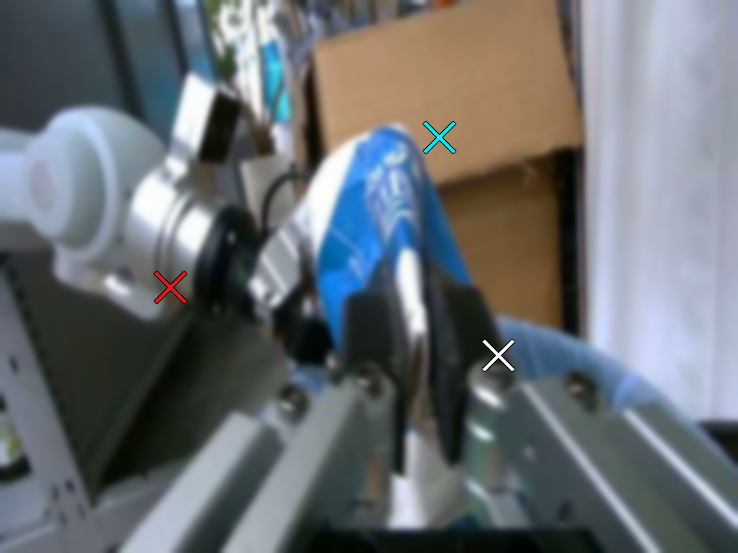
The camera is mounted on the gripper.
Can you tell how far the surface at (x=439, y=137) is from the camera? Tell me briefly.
Approximately 0.487 metres.
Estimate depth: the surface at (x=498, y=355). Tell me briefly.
Somewhere near 0.092 metres.
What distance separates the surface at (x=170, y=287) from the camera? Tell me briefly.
0.278 metres from the camera.
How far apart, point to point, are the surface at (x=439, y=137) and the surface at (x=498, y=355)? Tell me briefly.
About 0.429 metres, straight-line.
